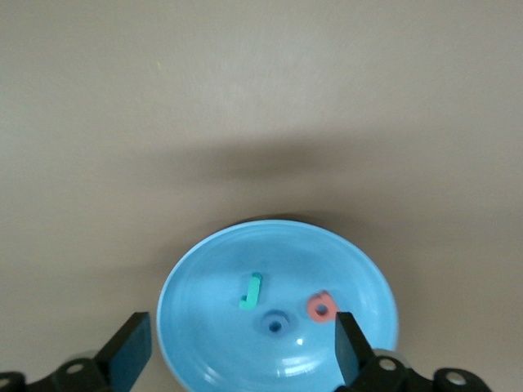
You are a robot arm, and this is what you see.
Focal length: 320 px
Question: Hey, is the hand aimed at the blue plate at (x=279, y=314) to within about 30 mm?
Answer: nope

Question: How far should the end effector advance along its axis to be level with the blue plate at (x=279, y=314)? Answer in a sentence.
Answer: The forward offset of the blue plate at (x=279, y=314) from the gripper's fingertips along the gripper's pointing direction is 106 mm.

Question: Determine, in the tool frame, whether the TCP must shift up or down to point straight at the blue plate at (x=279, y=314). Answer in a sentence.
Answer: To aim directly at the blue plate at (x=279, y=314), the end effector must shift, in its own frame, down.

